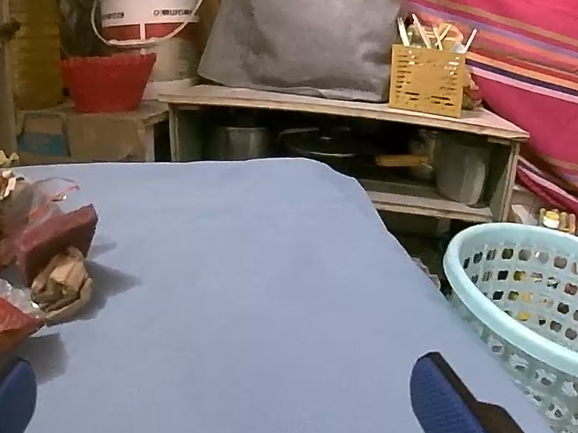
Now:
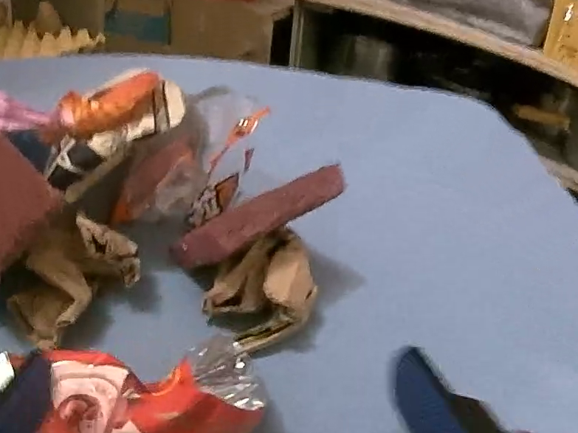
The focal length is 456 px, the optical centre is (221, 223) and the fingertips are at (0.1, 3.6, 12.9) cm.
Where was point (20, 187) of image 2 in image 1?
out of view
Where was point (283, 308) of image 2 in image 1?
[63, 286]
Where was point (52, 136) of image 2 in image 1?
out of view
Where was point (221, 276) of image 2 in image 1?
[35, 277]
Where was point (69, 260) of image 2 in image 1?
out of view
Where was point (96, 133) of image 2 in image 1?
out of view
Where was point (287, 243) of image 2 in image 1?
[68, 254]
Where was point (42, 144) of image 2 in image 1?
out of view
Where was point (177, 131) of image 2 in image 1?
[14, 201]
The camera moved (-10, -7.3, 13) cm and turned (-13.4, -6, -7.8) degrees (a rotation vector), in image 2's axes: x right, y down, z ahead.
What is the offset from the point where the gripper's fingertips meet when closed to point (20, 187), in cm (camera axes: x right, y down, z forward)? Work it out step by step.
Same point in image 1: out of view, so can't triangulate
Depth by eye ~ 17.1 cm
Right of the camera ~ -8.1 cm
Down from the camera ~ -1.5 cm
From the fingertips = (right, down, depth) - fingertips = (-8.1, -1.5, 17.1) - (0.1, 3.6, 12.9) = (-8.2, -5.1, 4.2) cm
Would closing now pinch that exact spot? no
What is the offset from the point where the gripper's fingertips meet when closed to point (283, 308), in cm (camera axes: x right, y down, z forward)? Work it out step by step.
Same point in image 1: (63, 286)
Lens distortion: too large to triangulate
Depth by eye ~ 17.5 cm
Right of the camera = (x - centre x) * depth / focal length = (283 - 221) * 17.5 / 456 = 2.4 cm
Down from the camera = (y - centre y) * depth / focal length = (308 - 223) * 17.5 / 456 = 3.3 cm
From the fingertips = (right, down, depth) - fingertips = (2.4, 3.3, 17.5) - (0.1, 3.6, 12.9) = (2.3, -0.3, 4.6) cm
Would closing now pinch that exact spot? no
